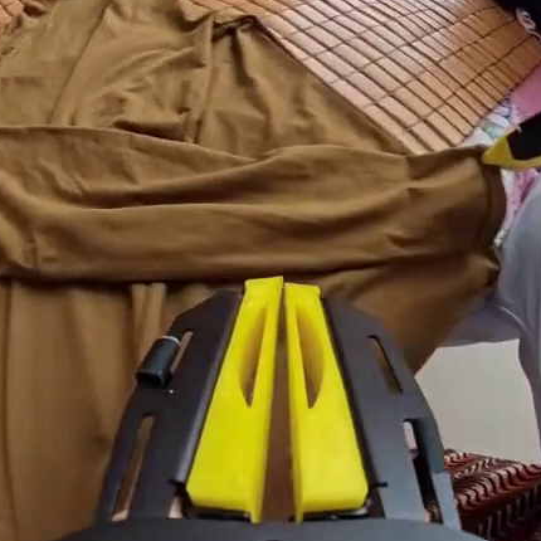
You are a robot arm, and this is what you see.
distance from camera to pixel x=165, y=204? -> 24.6 centimetres
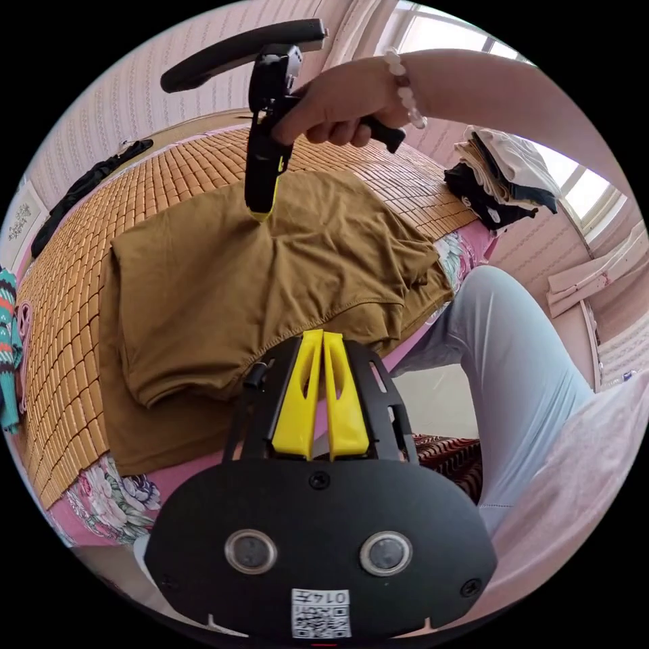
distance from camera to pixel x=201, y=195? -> 20.9 centimetres
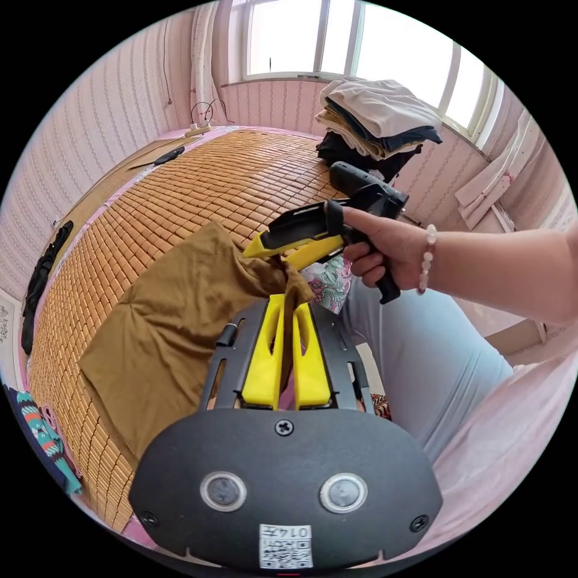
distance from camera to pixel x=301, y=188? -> 41.5 centimetres
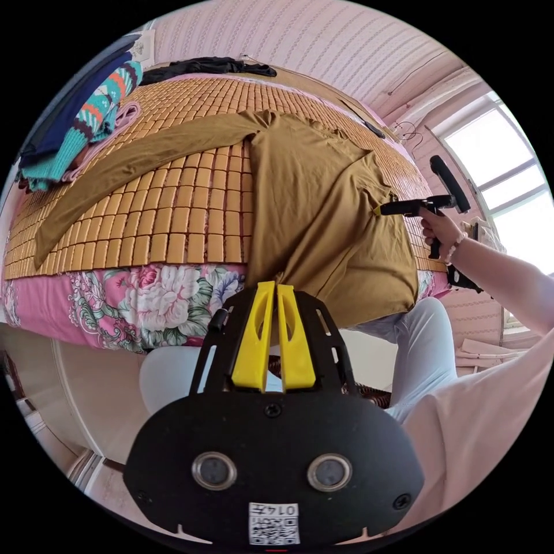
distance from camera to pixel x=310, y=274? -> 23.9 centimetres
